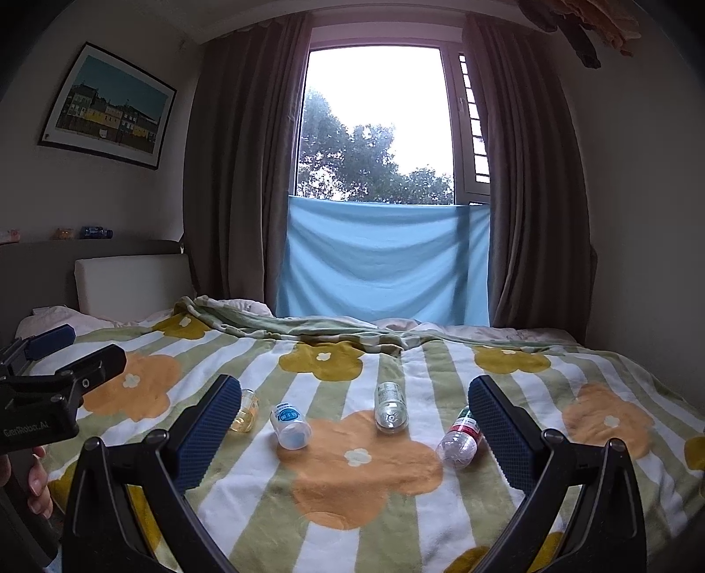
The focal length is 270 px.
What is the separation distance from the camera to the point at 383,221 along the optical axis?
4.120ft

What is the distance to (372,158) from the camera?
4.066 feet

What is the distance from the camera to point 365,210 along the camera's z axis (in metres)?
1.25

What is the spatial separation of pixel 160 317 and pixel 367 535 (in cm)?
98.4

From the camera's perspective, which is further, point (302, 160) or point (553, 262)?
point (302, 160)

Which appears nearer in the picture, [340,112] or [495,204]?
[495,204]

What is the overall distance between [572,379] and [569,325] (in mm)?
772

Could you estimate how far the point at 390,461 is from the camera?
0.37 m

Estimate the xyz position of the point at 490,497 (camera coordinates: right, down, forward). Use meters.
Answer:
(0.190, 0.270, 0.265)

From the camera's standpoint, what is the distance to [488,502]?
256mm

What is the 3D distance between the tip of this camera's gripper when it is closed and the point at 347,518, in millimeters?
274

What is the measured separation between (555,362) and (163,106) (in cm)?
193.3

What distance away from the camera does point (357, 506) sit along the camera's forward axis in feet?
0.94

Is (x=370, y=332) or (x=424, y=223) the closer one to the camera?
(x=370, y=332)

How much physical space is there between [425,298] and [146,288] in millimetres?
1299

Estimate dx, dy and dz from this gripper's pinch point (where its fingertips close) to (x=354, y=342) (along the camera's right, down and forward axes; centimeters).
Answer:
(0.4, 8.9, 70.3)

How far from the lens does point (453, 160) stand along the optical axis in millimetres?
1179

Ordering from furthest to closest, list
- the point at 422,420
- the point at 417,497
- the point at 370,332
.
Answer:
the point at 370,332, the point at 422,420, the point at 417,497

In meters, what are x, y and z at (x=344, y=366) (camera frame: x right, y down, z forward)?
(-0.021, 0.174, 0.711)

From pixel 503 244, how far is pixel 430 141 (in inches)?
25.82

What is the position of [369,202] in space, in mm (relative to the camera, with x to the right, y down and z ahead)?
(82, -485, 1270)

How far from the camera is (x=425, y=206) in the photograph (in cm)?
124.3

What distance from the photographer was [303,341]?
87.5 cm

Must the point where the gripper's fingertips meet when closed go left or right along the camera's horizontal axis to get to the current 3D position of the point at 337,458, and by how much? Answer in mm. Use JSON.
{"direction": "left", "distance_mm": 26}

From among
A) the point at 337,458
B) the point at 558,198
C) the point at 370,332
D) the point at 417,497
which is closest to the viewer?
the point at 417,497

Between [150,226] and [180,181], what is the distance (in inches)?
13.01

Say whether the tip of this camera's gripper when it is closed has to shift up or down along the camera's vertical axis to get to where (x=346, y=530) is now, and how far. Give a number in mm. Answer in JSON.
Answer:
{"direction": "down", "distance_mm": 242}
